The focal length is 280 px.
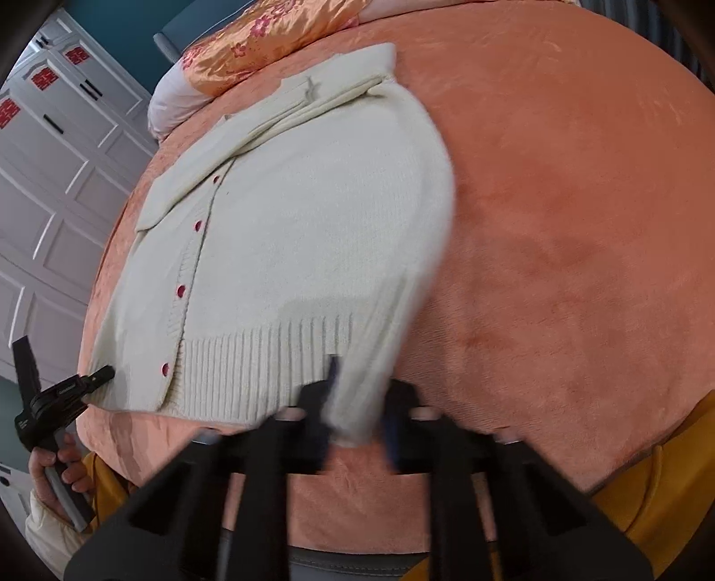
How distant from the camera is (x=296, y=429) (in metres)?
0.076

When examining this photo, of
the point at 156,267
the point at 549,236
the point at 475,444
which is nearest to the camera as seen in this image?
the point at 475,444

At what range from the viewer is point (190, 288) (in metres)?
0.211

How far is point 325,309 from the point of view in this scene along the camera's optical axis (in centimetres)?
14.6

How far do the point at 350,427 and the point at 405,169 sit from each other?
15.3 centimetres

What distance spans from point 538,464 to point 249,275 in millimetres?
192

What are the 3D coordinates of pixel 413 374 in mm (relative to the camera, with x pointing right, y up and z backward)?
(27, -41, -126)

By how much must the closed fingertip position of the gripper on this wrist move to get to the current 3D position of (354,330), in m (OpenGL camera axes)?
(-0.003, 0.017, -0.003)

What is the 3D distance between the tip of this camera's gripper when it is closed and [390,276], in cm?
4.5

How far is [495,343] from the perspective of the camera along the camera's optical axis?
11.6 centimetres

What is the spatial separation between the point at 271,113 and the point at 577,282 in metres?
0.371

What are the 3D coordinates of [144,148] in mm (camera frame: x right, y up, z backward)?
(-1443, 957, -1253)

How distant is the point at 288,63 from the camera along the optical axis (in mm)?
522

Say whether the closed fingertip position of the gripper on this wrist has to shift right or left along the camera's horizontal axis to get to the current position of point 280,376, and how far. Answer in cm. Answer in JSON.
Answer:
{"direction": "left", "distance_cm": 4.3}

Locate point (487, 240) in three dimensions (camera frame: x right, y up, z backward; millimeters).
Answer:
(71, 27, -137)

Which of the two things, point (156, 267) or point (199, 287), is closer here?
point (199, 287)

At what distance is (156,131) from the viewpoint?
2.559 ft

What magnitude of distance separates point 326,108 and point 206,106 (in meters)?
0.860

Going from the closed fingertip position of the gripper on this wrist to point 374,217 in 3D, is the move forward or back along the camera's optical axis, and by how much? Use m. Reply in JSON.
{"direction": "forward", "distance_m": 0.029}

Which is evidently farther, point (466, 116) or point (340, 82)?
point (340, 82)

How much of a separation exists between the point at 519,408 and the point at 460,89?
273 mm

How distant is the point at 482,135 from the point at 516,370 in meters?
0.166

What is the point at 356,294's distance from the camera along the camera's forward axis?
0.463 ft

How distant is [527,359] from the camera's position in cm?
10.6

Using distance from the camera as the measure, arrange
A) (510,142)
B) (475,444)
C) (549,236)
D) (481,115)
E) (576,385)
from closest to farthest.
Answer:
(475,444), (576,385), (549,236), (510,142), (481,115)

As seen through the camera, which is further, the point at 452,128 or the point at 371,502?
the point at 452,128

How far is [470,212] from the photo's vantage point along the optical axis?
14.8cm
